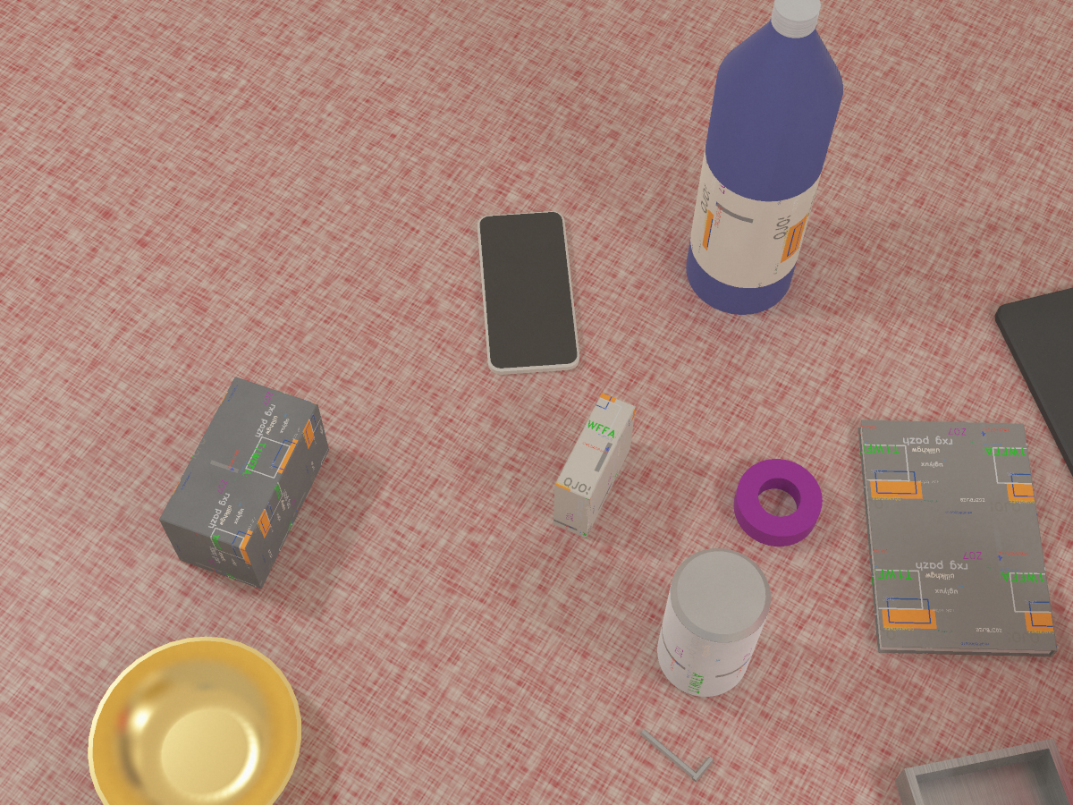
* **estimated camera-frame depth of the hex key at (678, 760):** 1.06m
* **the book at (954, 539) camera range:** 1.13m
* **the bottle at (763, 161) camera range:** 1.07m
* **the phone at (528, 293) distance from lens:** 1.24m
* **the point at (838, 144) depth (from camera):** 1.33m
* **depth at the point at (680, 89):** 1.35m
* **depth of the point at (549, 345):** 1.22m
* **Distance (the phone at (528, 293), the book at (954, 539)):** 0.39m
